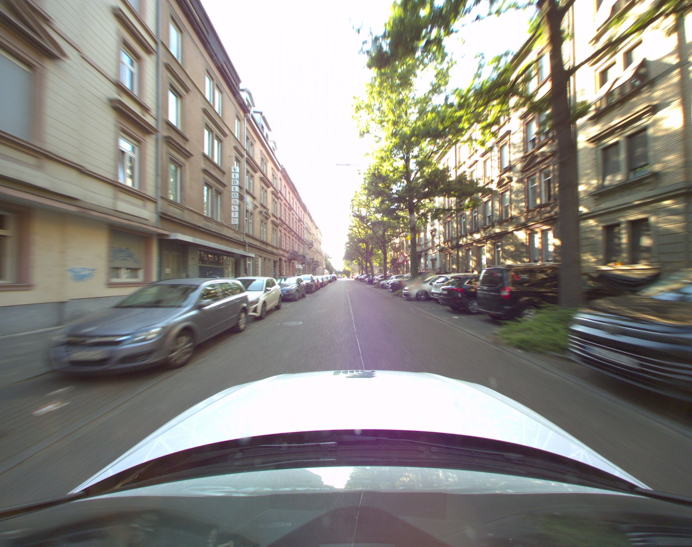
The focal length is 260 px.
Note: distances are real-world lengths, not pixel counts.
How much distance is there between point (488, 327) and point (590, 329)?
386 cm

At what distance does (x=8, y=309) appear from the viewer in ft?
20.8

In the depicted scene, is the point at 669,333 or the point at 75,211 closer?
the point at 669,333

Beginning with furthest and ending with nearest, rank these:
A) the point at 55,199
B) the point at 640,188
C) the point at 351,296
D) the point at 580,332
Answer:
the point at 351,296, the point at 640,188, the point at 55,199, the point at 580,332

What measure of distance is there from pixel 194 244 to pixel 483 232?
21.1m

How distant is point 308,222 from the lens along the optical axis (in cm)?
5922

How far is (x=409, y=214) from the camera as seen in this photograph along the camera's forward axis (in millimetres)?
17940

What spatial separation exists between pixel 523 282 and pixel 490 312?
1183 millimetres

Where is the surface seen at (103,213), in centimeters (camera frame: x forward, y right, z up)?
(810, -773, 179)

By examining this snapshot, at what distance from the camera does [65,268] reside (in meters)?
7.61

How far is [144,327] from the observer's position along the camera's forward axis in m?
3.91

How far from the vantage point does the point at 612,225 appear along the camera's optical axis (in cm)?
1139

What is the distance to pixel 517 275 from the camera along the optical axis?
7.16m

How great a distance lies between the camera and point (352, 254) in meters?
65.7

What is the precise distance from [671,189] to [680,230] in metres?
1.46

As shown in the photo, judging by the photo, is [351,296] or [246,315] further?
[351,296]

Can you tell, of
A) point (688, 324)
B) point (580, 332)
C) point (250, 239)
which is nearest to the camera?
point (688, 324)

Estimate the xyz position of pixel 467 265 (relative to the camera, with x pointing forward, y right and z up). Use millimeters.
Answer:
(24891, 11166, 646)

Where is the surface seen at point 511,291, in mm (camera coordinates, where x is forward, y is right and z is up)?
(7073, 4400, -527)

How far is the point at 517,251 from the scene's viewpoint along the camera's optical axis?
17.4 metres

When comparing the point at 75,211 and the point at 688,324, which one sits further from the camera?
the point at 75,211

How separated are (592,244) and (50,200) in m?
19.8

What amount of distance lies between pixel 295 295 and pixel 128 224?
26.9 ft
